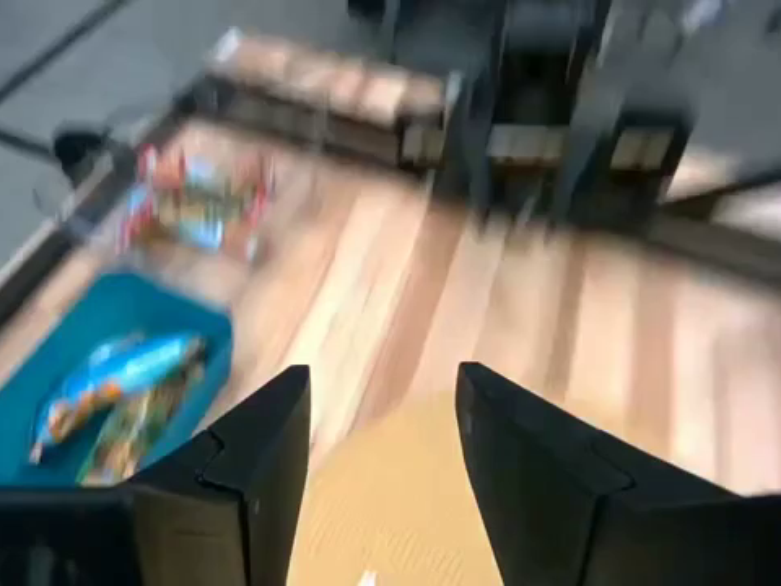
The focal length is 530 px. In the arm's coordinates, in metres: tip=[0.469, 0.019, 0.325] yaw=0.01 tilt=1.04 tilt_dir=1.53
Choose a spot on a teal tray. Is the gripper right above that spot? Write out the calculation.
Teal tray: at (127, 303)
Where the gripper would land: below the picture
Error right in the picture ≈ -0.173 m
Error up in the picture ≈ 0.230 m
Picture right, in the arm's axes = (cos(yaw), sin(yaw)) = (cos(0.01), sin(0.01)) = (1.000, 0.010)
Picture up, in the arm's axes = (-sin(yaw), cos(yaw)) = (-0.010, 1.000)
Move = error right · picture right + error up · picture up = -0.173 · (1.000, 0.010) + 0.230 · (-0.010, 1.000) = (-0.175, 0.228) m
New position = tip + move = (0.469, 0.019) + (-0.175, 0.228) = (0.294, 0.247) m
Distance to move = √((-0.175)² + 0.228²) = 0.287 m
Lined up (within 0.02 m)? 0.287 ≥ 0.02, so no
